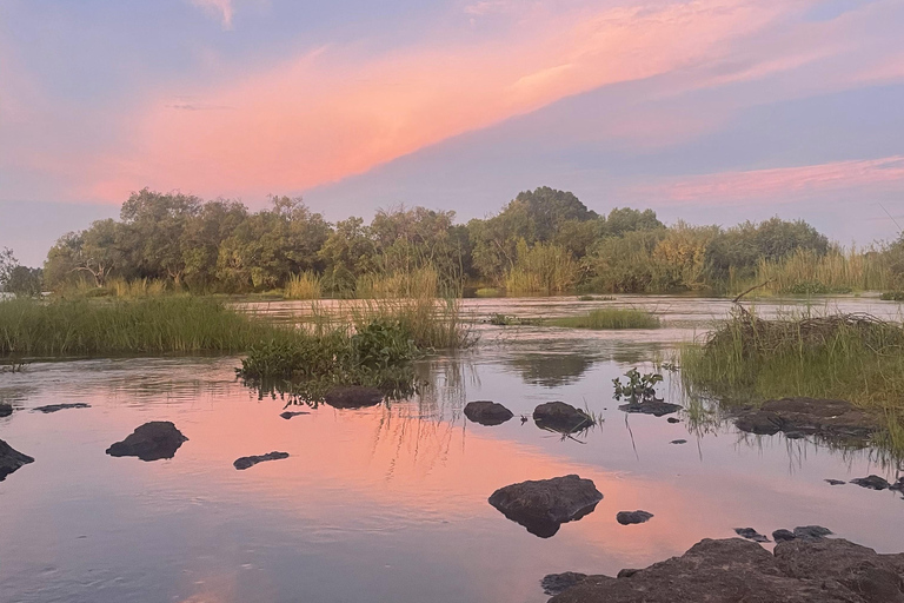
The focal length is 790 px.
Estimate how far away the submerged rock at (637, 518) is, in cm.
450.4
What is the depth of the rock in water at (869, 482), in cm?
512.5
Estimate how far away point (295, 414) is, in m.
8.008
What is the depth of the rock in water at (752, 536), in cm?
418.9
